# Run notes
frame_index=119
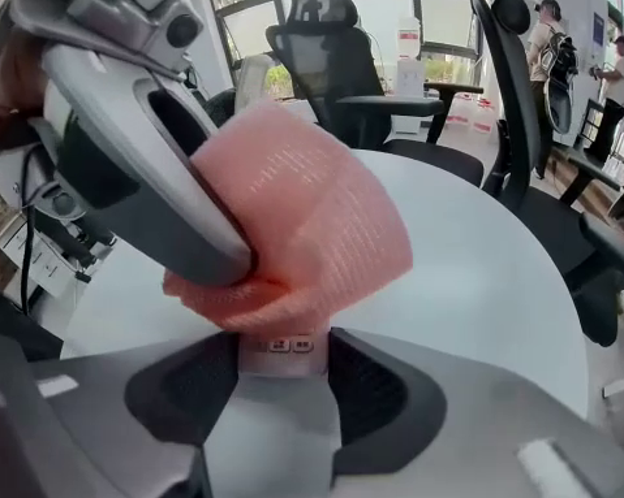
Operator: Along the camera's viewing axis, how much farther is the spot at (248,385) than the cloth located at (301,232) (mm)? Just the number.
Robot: 26
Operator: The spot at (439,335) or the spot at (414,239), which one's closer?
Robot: spot at (439,335)
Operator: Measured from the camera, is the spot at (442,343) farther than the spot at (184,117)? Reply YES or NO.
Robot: YES.
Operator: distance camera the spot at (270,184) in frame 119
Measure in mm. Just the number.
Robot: 68
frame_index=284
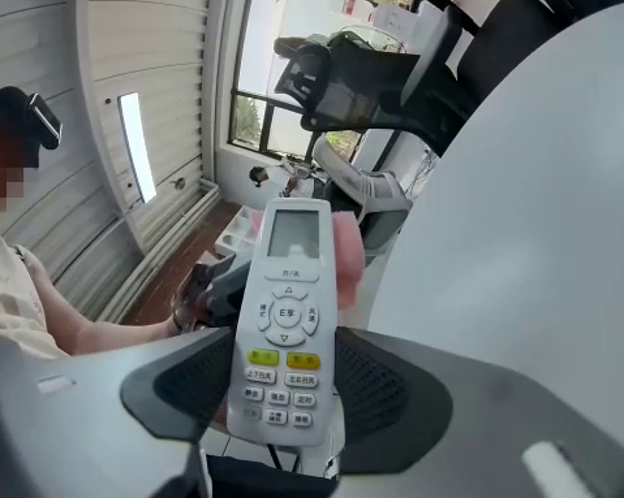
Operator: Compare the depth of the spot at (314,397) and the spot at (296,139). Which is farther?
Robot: spot at (296,139)
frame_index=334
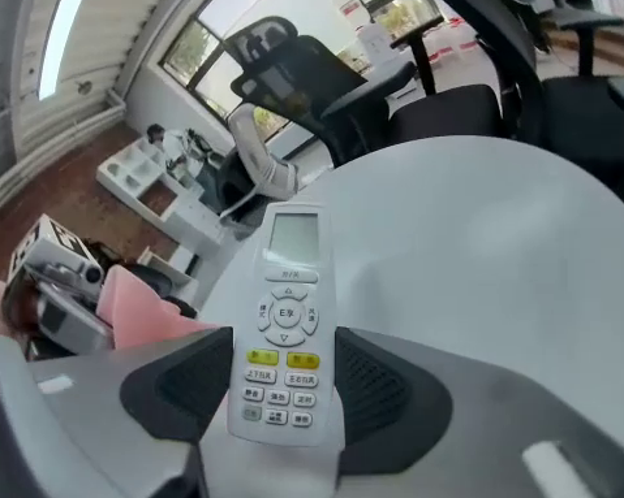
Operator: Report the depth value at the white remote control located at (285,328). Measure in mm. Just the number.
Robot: 95
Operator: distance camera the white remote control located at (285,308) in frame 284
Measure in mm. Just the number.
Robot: 97
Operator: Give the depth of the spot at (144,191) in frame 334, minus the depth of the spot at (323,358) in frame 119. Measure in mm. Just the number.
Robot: 2030
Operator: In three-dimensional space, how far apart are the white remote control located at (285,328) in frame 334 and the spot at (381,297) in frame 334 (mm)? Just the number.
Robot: 83
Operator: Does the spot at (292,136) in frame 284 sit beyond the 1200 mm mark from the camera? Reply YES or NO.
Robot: YES.
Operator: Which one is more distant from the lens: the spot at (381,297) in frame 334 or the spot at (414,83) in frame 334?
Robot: spot at (414,83) in frame 334
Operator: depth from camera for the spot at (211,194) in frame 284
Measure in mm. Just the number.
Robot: 3227
